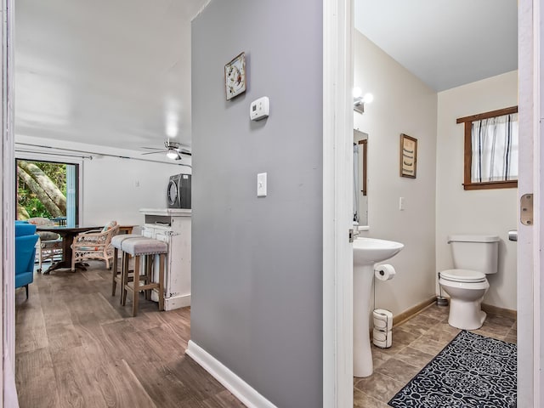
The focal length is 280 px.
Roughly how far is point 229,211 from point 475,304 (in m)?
2.35

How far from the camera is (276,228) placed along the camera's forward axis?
4.37 feet

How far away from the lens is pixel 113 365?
1802mm

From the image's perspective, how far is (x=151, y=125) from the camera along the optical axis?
15.1ft

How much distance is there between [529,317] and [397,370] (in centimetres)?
146

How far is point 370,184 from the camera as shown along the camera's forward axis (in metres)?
2.24

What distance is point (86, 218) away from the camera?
18.7 ft

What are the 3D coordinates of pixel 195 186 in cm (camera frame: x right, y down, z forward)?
(-55, -12, 198)

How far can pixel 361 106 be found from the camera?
7.05ft

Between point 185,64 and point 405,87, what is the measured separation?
213 cm

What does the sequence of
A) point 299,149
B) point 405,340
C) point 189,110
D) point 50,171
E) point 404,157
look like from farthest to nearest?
point 50,171 → point 189,110 → point 404,157 → point 405,340 → point 299,149

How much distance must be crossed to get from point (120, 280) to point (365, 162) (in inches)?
115

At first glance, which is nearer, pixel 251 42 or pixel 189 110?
pixel 251 42

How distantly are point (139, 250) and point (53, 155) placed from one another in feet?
14.0

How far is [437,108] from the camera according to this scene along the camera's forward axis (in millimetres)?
3150

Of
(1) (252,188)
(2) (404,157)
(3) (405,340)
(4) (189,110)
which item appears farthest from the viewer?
(4) (189,110)

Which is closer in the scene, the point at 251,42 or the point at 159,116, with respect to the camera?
the point at 251,42

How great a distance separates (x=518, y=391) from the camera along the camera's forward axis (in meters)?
0.58

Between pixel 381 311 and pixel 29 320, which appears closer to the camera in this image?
pixel 381 311

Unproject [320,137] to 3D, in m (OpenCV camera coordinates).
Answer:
(0.20, -0.27, 1.14)

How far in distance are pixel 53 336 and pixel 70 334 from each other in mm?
121

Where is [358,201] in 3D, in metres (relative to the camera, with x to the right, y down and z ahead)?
(0.68, -0.02, 2.20)

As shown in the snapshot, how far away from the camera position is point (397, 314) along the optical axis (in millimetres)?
2445
